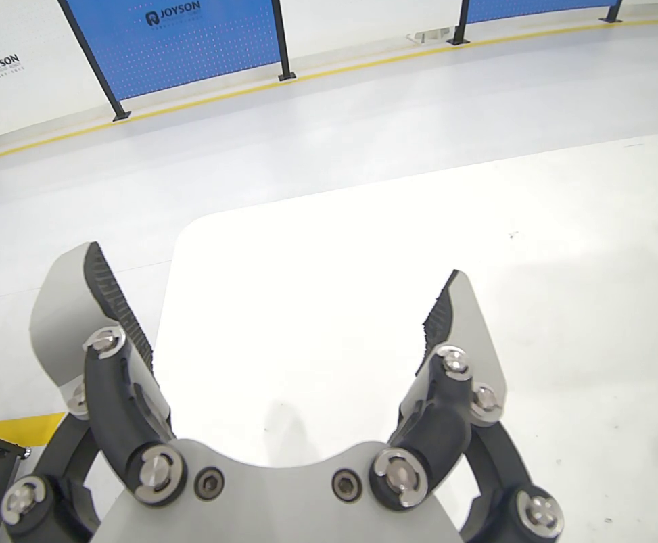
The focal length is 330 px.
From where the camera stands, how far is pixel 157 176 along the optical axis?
66.10 inches

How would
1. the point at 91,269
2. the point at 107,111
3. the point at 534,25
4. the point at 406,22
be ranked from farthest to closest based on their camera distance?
the point at 534,25, the point at 406,22, the point at 107,111, the point at 91,269

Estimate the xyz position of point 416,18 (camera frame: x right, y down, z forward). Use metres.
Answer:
(0.680, -1.943, 2.469)

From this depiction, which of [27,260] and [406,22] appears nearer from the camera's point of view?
[27,260]

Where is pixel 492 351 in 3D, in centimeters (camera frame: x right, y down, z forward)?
(4.6, 2.3, 10.0)

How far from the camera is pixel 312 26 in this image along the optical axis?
225.1 cm

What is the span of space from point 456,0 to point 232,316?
3172mm

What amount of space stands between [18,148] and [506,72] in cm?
350.8

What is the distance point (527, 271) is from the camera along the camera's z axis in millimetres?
341

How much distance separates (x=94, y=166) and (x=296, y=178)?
1.314 meters

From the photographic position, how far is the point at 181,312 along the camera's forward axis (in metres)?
0.324

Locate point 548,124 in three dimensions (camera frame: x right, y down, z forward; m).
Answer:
(1.171, -0.787, 1.828)

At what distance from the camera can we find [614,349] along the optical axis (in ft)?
0.936

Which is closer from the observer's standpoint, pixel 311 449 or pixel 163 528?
pixel 163 528

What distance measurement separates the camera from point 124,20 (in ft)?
5.789

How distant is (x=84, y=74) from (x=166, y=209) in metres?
1.405

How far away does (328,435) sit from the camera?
25.0cm

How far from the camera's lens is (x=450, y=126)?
1869mm

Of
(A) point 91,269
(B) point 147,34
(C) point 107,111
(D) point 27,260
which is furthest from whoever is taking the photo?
(C) point 107,111

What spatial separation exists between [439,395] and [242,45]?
105.58 inches

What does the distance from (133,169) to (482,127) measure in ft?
6.543

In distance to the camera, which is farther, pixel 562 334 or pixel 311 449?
pixel 562 334

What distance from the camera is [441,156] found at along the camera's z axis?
1.693 metres
